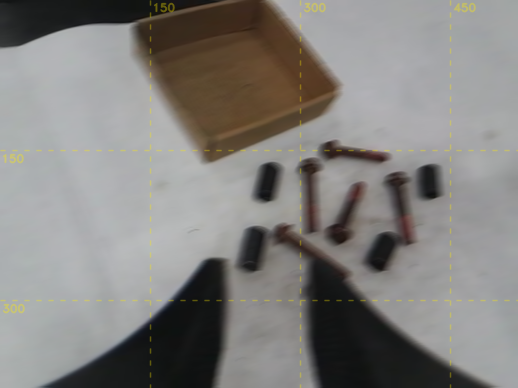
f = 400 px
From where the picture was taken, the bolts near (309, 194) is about 36.8 cm away.
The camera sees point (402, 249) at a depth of 37.3 cm.
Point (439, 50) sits 55.6 cm from the camera.
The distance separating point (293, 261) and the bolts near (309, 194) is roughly 6.5 cm.
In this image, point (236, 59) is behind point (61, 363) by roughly 17.9 cm.
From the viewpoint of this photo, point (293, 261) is 33.8 cm away.
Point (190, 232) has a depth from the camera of 32.6 cm.
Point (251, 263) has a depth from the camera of 31.4 cm.
